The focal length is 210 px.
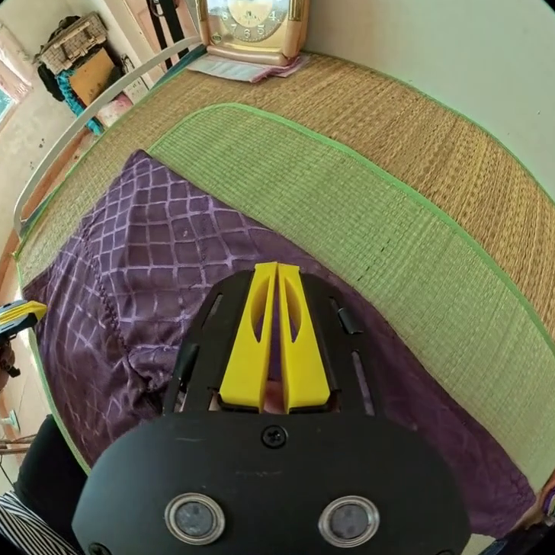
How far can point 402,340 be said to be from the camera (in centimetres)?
17.0

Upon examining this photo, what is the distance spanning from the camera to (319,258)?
0.20 metres

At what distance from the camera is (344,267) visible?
19.4 cm

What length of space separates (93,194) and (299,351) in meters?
0.44

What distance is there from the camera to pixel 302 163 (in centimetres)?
22.8

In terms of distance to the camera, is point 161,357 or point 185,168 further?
point 185,168

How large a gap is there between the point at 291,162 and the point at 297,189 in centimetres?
4.3

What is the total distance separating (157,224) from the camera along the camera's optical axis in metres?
0.23

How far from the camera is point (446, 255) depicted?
0.18 m

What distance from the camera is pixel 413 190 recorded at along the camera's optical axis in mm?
199

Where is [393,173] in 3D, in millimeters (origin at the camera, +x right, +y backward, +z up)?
(135, -209, 119)

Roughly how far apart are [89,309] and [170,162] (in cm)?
23.5

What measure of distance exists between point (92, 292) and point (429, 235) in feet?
1.34

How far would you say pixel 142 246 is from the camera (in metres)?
0.22

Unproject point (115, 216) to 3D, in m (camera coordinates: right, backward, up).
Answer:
(-0.229, -0.244, 0.085)

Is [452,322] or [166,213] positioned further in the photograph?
[166,213]

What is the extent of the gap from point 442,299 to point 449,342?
0.04 metres

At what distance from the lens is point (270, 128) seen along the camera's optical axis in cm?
25.0

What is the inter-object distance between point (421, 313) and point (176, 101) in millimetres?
536

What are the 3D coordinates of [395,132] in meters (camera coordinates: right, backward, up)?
(0.159, -0.222, 0.193)

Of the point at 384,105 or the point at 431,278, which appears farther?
the point at 384,105
